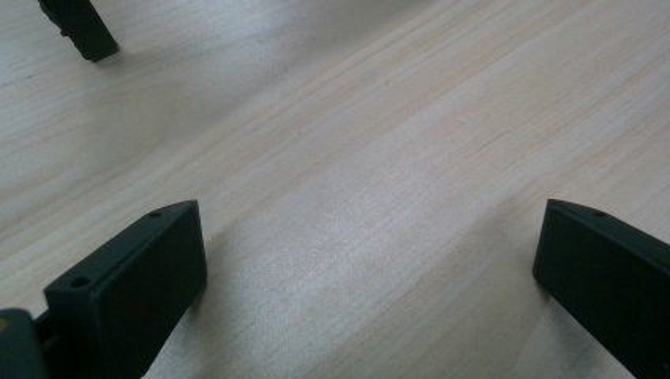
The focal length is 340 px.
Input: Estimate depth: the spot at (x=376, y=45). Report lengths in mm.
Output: about 164 mm
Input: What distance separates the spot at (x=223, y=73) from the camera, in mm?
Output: about 155 mm
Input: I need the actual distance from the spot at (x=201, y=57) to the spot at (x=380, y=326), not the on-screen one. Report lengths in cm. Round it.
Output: about 14 cm
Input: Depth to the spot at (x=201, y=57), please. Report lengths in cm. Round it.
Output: about 16 cm
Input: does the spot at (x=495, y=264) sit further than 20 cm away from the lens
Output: no
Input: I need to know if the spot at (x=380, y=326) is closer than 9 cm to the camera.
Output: no
